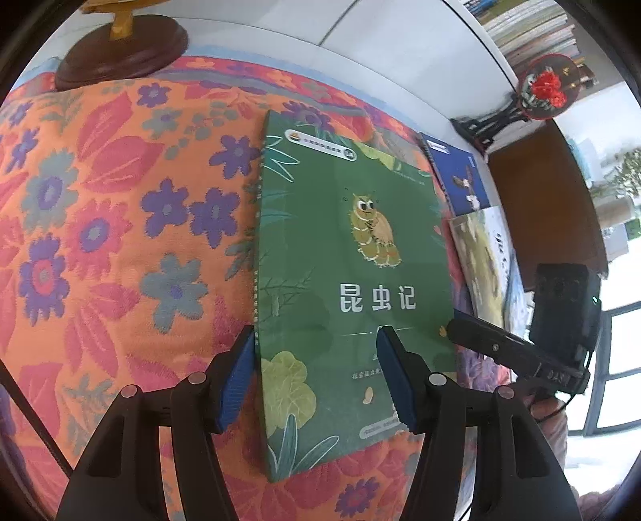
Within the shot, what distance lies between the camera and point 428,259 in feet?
0.618

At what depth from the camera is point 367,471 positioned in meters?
0.126

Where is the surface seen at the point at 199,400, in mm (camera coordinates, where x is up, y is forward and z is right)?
(-41, 62, -37)

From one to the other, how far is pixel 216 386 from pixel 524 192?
0.656m

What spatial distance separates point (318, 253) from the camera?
14.0 centimetres

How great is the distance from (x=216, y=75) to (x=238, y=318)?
0.610ft

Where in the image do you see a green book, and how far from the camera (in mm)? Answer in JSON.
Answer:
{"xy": [360, 280], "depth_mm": 150}

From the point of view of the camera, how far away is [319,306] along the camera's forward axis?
5.25 inches

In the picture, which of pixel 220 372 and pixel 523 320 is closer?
pixel 220 372

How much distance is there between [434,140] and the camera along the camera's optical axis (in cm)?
27.5

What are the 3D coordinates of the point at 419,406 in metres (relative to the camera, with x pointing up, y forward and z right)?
(-0.042, 0.061, 0.030)

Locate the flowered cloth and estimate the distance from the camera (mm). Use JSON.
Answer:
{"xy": [119, 240], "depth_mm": 90}

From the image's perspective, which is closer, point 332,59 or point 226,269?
point 226,269

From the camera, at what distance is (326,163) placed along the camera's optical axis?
0.157m

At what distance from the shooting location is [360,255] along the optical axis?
0.155 metres

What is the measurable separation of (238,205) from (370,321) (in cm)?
10.3

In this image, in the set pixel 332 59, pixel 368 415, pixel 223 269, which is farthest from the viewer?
pixel 332 59

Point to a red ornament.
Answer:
(547,88)

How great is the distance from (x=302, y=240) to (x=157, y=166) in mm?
94

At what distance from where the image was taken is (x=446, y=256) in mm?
202
